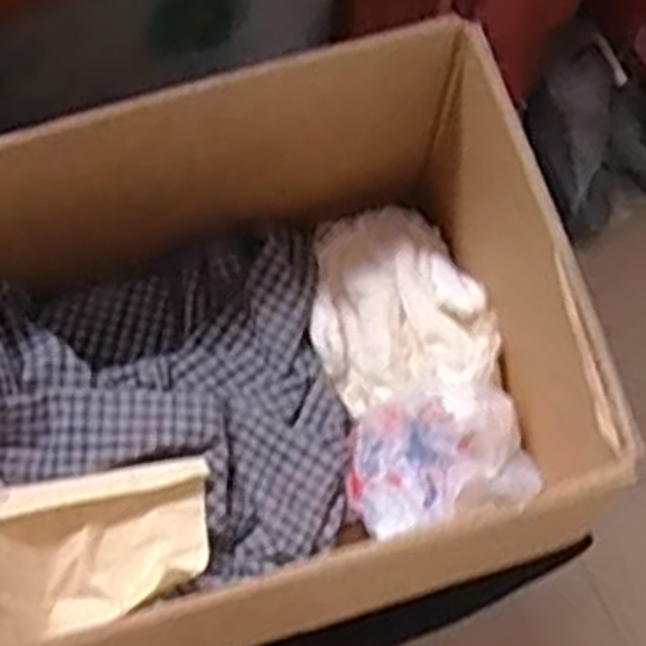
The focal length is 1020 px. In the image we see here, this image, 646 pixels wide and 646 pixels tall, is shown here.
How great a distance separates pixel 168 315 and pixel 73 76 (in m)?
0.18

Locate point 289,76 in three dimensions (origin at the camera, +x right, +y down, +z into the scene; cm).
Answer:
(-2.0, -14.0, 59.0)

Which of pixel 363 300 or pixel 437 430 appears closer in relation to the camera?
pixel 437 430

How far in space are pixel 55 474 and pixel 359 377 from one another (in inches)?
8.72

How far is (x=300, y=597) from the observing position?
1.741ft

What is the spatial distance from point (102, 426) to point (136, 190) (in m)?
0.15

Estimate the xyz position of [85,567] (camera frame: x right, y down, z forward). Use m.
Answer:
(-0.149, 0.153, 0.625)

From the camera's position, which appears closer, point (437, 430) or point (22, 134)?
point (22, 134)

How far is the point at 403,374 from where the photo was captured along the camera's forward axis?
2.260ft

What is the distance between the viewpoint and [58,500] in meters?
0.61

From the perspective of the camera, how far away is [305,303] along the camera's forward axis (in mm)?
731

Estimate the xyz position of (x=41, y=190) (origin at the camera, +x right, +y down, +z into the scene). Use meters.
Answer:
(-0.169, -0.079, 0.608)

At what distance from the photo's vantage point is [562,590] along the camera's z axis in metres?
1.16

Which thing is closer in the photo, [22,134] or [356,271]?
[22,134]

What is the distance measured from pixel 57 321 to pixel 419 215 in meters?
0.27

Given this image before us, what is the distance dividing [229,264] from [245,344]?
6.2cm

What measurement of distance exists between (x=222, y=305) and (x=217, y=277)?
0.02 meters

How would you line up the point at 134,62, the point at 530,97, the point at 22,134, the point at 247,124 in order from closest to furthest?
the point at 22,134
the point at 247,124
the point at 134,62
the point at 530,97

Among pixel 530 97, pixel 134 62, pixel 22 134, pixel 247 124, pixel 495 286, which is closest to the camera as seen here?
pixel 22 134

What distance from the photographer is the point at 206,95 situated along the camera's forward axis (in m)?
0.58

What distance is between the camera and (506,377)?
68.9cm

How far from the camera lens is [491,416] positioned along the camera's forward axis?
656 millimetres

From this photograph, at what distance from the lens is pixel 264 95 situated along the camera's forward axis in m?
0.60
